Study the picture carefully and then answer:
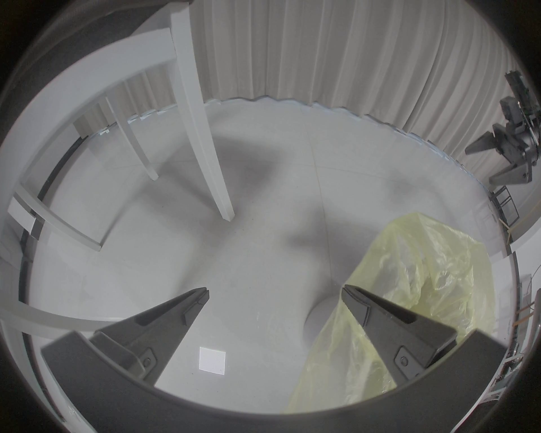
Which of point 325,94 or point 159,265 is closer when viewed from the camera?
point 159,265

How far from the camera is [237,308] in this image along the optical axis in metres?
0.283

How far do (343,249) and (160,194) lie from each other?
599 millimetres

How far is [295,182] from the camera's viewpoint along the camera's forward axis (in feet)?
1.552

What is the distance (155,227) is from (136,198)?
7.37 inches

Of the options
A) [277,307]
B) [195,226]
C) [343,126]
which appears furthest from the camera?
[343,126]

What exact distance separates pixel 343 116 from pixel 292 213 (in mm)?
931

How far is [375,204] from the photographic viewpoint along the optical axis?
1.461 ft

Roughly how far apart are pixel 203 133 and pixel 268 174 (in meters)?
0.303

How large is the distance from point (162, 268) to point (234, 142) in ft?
1.779

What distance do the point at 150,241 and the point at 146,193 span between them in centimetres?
20.4

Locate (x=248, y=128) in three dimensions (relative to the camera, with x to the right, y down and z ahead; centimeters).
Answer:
(-10.4, -43.2, 65.2)

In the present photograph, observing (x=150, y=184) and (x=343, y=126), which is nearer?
(x=150, y=184)

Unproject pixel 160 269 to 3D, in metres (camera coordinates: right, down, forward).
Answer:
(-0.280, 0.134, 0.311)

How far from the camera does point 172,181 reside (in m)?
0.460

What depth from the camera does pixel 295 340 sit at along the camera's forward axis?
250mm

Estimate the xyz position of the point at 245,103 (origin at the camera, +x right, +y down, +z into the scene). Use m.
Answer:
(-0.172, -0.777, 0.855)

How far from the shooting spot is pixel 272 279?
32.0 centimetres

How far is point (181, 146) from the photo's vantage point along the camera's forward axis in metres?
0.574

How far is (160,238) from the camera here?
1.157 ft

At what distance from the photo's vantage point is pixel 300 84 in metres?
0.748

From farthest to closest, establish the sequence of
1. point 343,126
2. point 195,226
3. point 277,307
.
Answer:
point 343,126 → point 195,226 → point 277,307

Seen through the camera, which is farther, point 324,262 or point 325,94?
point 325,94
